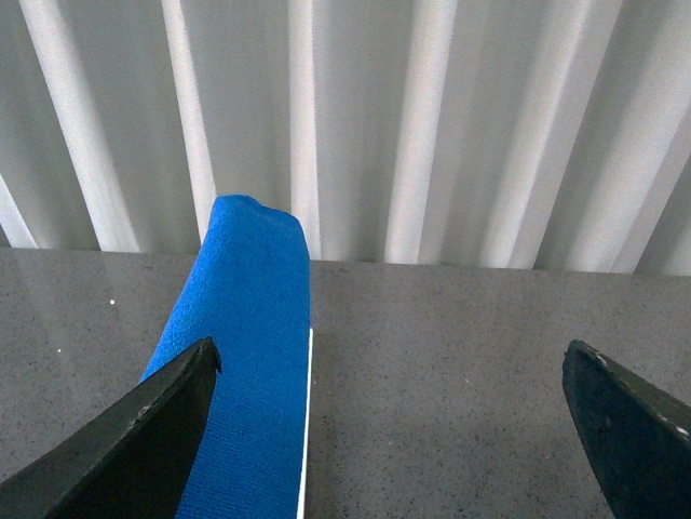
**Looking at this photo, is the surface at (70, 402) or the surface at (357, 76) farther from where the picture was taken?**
The surface at (357, 76).

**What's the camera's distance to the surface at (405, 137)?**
56.7 centimetres.

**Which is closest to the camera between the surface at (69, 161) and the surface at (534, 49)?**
The surface at (534, 49).

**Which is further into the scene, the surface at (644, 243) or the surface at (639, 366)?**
The surface at (644, 243).

